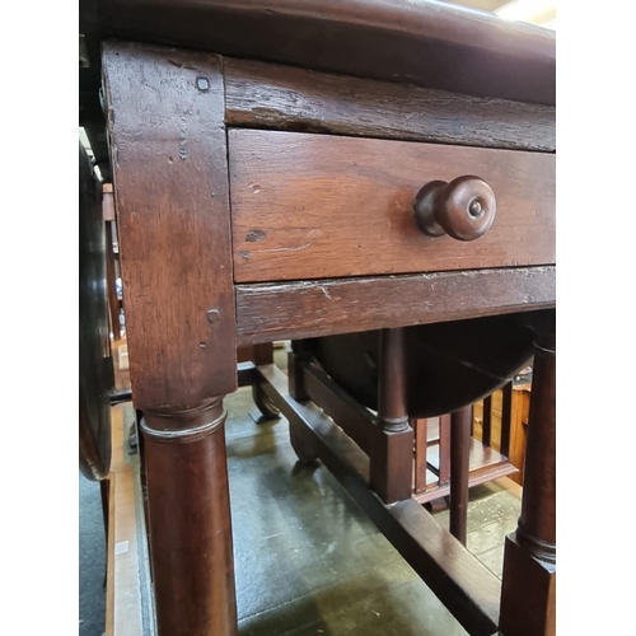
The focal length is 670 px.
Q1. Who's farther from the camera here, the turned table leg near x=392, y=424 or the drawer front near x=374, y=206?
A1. the turned table leg

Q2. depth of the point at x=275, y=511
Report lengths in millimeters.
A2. 1069mm

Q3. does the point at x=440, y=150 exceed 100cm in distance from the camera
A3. no

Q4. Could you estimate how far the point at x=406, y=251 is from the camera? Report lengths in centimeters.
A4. 49.3cm

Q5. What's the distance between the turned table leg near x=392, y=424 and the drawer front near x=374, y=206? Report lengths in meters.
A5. 0.528m

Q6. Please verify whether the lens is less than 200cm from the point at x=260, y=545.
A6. yes

